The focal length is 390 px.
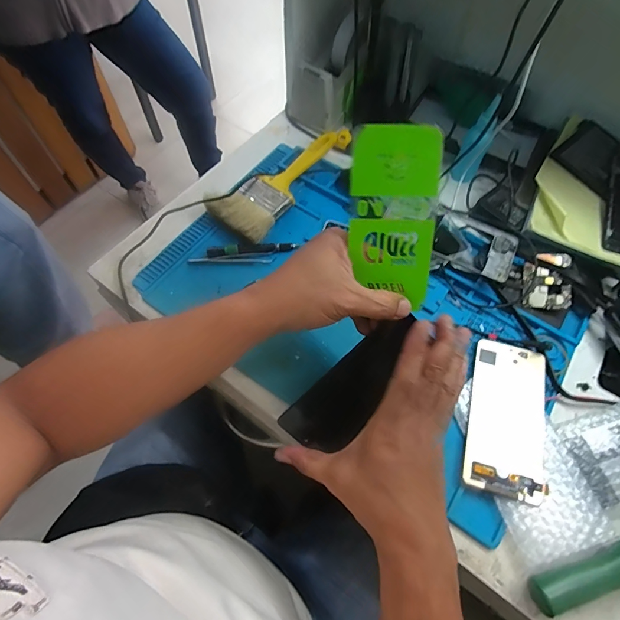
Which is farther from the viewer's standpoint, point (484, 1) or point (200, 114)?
point (200, 114)

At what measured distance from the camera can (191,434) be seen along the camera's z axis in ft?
2.177

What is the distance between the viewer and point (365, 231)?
0.324m

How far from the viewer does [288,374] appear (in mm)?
433

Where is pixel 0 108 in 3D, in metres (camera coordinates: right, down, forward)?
(-0.882, -0.574, 1.097)

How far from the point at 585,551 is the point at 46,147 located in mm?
1659

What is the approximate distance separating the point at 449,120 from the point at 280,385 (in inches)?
19.59

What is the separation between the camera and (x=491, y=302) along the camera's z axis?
467 mm

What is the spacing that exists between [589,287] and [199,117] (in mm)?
1139

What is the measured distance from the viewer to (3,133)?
1181 millimetres

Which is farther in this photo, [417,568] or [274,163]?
[274,163]

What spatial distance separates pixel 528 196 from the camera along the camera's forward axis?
509 mm

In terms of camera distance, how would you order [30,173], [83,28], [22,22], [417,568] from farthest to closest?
1. [30,173]
2. [22,22]
3. [83,28]
4. [417,568]

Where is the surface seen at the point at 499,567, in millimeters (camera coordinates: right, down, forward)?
(170, 231, 345)

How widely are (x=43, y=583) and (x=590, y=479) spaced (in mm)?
453

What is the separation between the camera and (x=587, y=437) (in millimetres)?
388

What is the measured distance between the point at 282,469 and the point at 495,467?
0.725 meters

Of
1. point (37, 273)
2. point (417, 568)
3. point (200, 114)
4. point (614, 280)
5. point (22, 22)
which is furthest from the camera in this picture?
point (200, 114)

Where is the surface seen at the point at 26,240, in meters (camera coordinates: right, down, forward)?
(-0.467, -0.115, 0.635)

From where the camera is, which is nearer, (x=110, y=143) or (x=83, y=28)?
(x=83, y=28)

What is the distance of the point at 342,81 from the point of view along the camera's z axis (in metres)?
0.576

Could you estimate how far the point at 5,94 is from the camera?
1062 millimetres

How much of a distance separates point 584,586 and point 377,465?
206 millimetres
